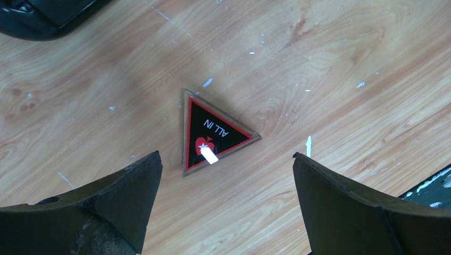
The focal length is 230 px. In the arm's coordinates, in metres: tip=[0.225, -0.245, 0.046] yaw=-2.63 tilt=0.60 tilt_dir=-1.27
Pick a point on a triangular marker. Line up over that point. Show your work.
Triangular marker: at (213, 133)
Going straight down, the gripper lands at: (222, 140)
Offset right in the image ~ -0.007 m
Offset up in the image ~ 0.006 m
Image right, in the arm's axes = (cos(yaw), sin(yaw)) = (cos(-2.63), sin(-2.63)) = (-0.872, -0.490)
Image up, in the arm's axes = (-sin(yaw), cos(yaw)) = (0.490, -0.872)
Move = offset right * image right + offset up * image up = -0.007 * (-0.872, -0.490) + 0.006 * (0.490, -0.872) = (0.009, -0.002) m
New position = tip + move = (0.225, -0.245) + (0.009, -0.002) = (0.234, -0.247) m
Length of the move = sqrt(0.009**2 + (-0.002)**2) = 0.009 m
Lined up already (within 0.02 m)? 0.009 < 0.02, so yes
